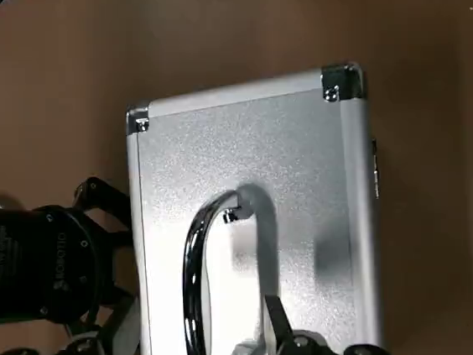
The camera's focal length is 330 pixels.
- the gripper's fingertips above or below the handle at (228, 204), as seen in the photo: Below
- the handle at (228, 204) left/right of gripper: Right
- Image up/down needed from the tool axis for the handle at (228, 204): Up
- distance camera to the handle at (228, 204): 180 mm
